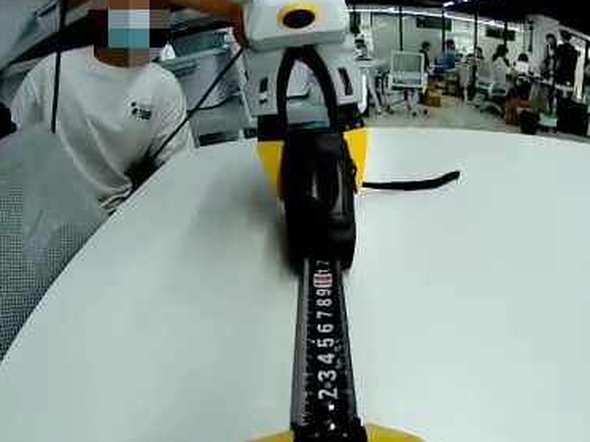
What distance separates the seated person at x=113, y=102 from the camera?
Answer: ~31.2 inches
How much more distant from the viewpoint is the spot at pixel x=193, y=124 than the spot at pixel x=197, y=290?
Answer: ~35.3 inches
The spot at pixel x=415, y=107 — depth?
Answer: ~159.6 inches
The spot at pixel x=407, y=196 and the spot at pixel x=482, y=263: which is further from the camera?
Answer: The spot at pixel x=407, y=196
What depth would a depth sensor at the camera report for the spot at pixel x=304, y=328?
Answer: ~6.4 inches
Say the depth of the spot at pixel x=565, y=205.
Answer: ~11.0 inches
